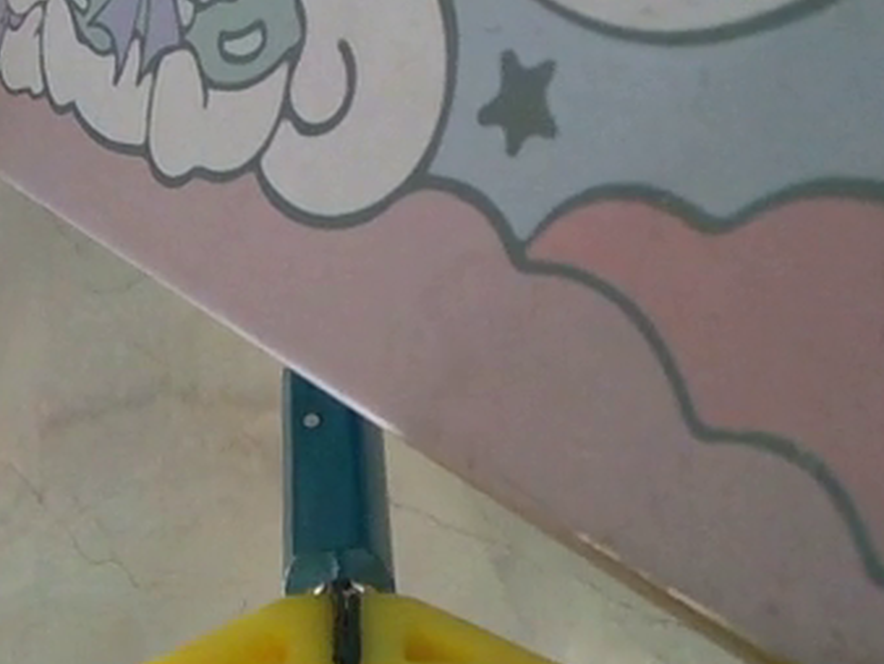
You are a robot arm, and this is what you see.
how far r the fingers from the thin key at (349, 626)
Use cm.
About 1.2 centimeters

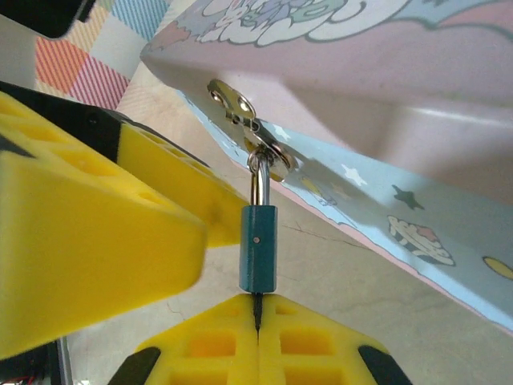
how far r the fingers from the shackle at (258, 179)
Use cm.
About 3.9 centimeters

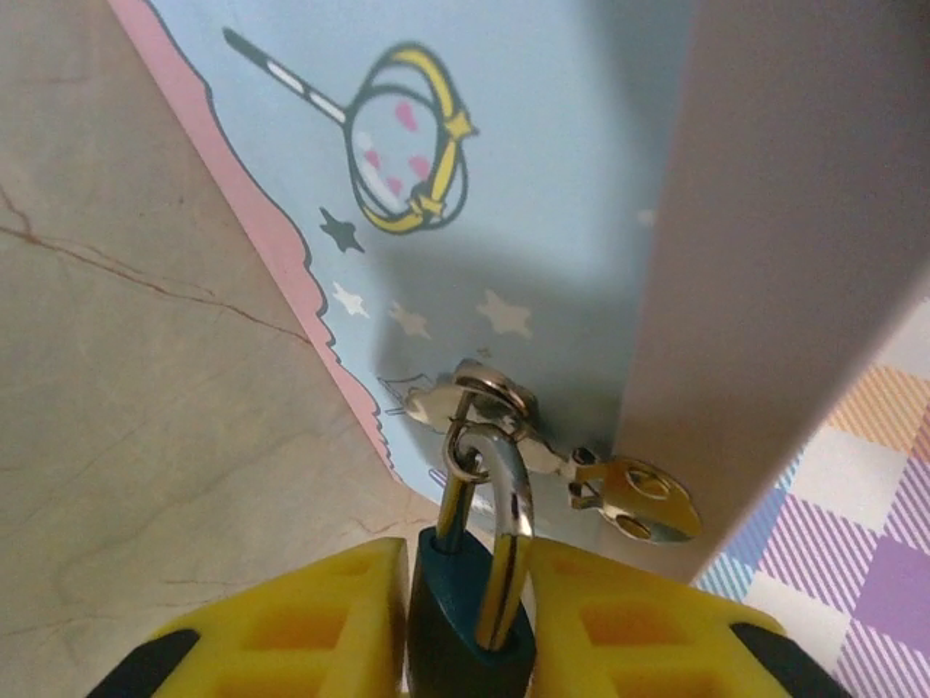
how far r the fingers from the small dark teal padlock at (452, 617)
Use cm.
About 1.5 centimeters

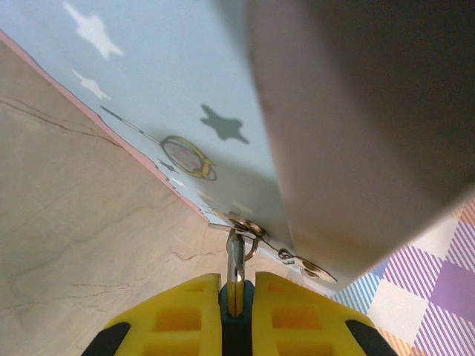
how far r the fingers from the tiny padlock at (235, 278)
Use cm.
About 1.5 centimeters

